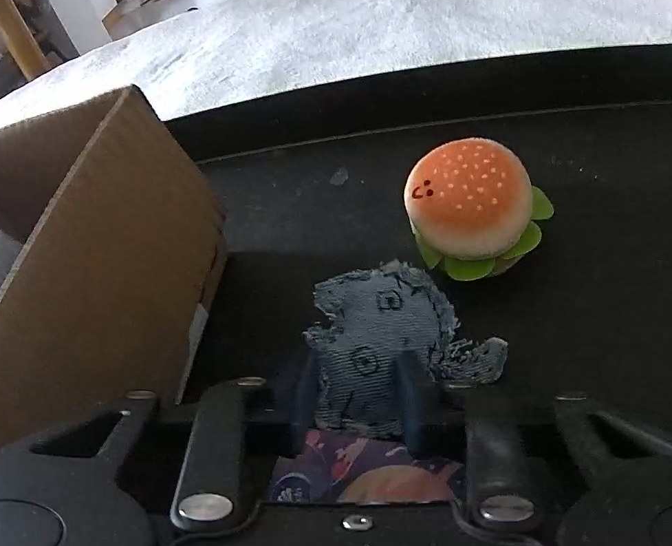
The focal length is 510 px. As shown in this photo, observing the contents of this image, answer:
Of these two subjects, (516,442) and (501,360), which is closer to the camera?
(516,442)

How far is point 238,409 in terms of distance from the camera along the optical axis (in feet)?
0.278

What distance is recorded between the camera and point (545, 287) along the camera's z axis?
167mm

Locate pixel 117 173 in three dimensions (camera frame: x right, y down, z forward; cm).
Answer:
(-7.2, -3.2, 15.6)

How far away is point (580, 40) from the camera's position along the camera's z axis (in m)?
0.268

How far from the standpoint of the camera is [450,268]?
0.169 metres

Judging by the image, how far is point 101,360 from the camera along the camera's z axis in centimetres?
14.5

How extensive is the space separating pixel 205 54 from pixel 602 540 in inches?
19.32

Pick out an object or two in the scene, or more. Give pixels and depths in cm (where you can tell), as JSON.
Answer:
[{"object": "orange plush burger", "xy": [471, 210], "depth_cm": 16.3}, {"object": "frayed blue denim toy", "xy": [386, 338]}]

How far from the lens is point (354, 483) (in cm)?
13.0

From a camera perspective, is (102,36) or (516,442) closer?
(516,442)

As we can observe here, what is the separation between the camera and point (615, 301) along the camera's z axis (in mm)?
154

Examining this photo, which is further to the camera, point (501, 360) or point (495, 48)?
point (495, 48)

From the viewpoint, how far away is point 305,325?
19.2cm

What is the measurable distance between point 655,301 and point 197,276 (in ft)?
0.548

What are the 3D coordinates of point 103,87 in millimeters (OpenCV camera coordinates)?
(-259, -200, 498)

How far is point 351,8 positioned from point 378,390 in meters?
0.381

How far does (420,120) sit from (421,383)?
16.7 centimetres
